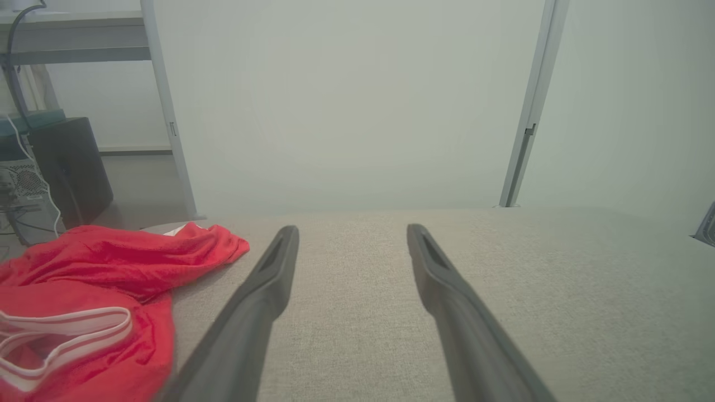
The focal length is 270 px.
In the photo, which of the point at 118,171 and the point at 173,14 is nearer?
the point at 173,14

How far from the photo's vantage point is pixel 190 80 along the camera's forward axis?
0.65m

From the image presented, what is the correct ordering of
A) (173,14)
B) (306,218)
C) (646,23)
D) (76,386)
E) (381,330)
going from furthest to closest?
(646,23)
(173,14)
(306,218)
(381,330)
(76,386)

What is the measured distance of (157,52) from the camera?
0.61 metres

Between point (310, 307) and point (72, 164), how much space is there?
58.15 inches

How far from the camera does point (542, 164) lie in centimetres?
84.3

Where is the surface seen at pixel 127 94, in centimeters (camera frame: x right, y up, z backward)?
(-182.1, 93.9, -208.0)

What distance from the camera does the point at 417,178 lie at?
815 mm

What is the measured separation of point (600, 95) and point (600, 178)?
273 mm

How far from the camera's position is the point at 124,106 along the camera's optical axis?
211.0cm

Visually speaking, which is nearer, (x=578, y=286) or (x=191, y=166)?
(x=578, y=286)

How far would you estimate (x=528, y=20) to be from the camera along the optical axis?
66.9cm

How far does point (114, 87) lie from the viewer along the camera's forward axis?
2052mm

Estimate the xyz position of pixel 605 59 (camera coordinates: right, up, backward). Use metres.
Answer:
(0.679, 0.425, -0.718)

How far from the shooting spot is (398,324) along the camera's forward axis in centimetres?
26.9

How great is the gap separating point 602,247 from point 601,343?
0.767 ft

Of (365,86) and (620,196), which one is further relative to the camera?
(620,196)

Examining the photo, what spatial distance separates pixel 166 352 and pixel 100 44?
870 mm

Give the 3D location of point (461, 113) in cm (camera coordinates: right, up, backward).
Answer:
(28.5, 27.5, -75.2)

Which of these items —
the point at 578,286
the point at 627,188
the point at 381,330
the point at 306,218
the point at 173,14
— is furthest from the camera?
the point at 627,188

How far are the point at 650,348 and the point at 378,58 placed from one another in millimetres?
706

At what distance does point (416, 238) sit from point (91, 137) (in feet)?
6.13

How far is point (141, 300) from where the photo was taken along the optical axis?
26.7cm
